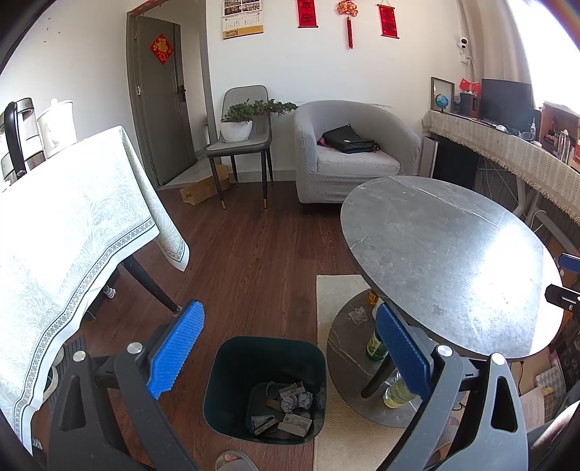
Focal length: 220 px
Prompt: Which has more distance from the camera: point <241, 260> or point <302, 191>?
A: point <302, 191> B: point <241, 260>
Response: A

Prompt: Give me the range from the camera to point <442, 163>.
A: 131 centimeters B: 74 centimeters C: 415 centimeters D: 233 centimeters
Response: A

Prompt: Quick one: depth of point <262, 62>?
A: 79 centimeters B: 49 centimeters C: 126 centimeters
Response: C

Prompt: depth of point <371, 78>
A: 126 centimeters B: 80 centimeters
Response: A

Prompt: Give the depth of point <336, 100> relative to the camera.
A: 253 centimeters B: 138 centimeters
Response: B

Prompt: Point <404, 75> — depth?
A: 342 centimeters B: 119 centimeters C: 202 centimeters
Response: B

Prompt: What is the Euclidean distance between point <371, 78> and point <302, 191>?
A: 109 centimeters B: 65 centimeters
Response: A

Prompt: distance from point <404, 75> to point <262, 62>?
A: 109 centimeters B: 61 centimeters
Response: A

